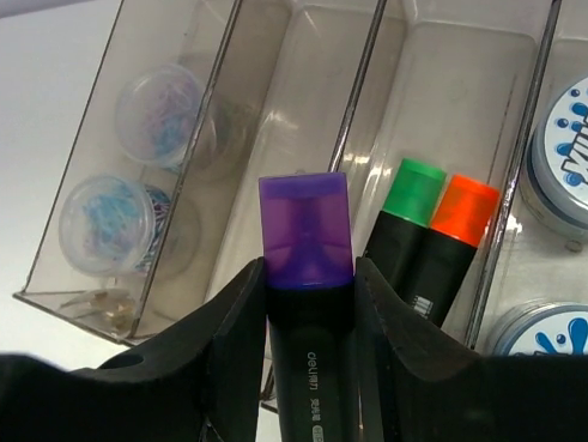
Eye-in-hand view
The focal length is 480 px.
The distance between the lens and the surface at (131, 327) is 250 mm.
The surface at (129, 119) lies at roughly 280 mm from the camera.
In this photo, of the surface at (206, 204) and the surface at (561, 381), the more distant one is the surface at (206, 204).
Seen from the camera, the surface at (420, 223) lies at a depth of 246 mm.
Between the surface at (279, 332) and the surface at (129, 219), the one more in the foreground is the surface at (279, 332).
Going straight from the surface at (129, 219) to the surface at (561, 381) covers 266 mm.
